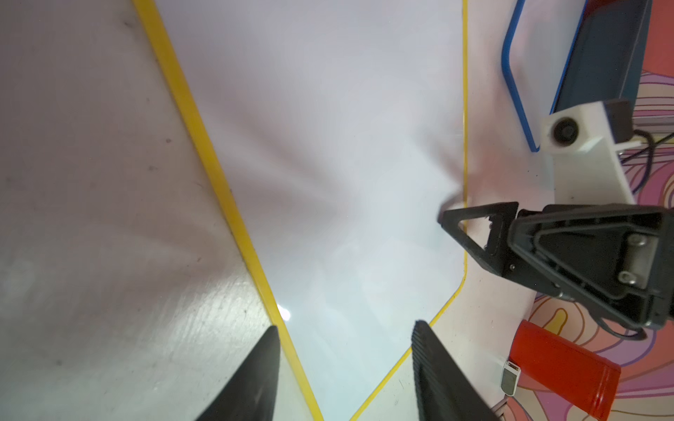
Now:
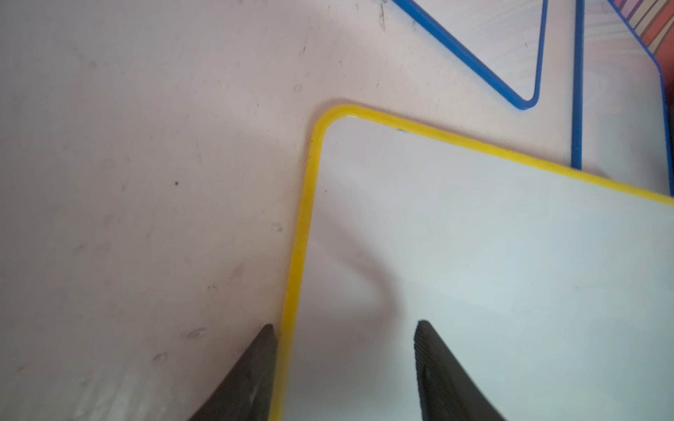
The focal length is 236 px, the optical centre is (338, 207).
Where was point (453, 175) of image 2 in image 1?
out of view
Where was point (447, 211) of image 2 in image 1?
out of view
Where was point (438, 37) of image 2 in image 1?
out of view
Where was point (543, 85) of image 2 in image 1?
out of view
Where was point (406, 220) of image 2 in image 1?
out of view
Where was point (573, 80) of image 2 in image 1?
out of view
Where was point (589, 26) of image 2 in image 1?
out of view
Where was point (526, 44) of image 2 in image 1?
out of view
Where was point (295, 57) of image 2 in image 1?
out of view
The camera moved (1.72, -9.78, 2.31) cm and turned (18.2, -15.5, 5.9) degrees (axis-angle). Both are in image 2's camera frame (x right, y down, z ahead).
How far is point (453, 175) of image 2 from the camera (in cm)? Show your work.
In image 1: out of view, so can't triangulate
Estimated depth ≈ 14.6 cm
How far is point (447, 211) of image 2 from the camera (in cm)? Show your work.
In image 1: out of view, so can't triangulate
Estimated depth ≈ 14.0 cm
